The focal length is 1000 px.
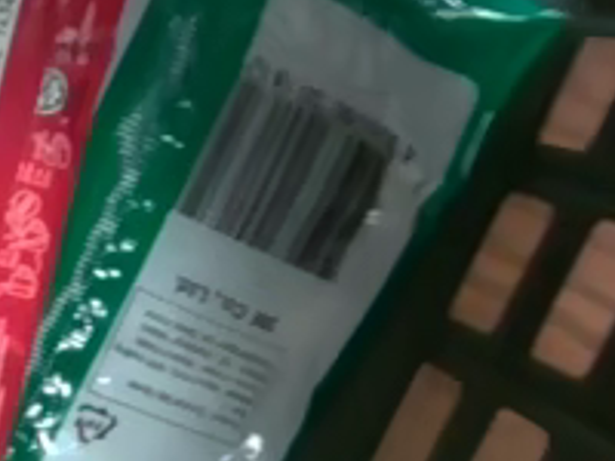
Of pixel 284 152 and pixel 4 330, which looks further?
pixel 284 152

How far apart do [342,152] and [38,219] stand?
6.0 cm

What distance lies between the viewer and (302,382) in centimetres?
20.8

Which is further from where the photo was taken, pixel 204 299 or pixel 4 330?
pixel 204 299

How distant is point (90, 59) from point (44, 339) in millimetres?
52

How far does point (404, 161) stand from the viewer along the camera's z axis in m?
0.204

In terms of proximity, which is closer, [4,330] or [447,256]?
[4,330]

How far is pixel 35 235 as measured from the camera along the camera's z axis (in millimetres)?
173

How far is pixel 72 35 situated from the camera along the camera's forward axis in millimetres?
173

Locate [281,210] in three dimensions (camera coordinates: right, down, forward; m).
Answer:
(-0.006, -0.004, 0.195)

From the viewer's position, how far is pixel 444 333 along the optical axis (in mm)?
209

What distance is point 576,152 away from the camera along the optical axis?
0.647ft

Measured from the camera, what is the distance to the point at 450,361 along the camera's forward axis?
205 millimetres

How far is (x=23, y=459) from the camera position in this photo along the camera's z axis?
0.609 ft

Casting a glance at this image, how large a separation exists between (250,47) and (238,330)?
5.3 centimetres

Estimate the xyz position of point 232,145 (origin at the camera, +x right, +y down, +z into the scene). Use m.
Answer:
(-0.014, -0.015, 0.189)

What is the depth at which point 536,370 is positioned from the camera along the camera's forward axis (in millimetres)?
188

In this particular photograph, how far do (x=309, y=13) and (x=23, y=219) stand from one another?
64mm

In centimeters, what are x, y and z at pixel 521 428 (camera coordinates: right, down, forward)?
(3.6, 3.5, 18.6)

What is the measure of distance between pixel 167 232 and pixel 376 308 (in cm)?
4.8
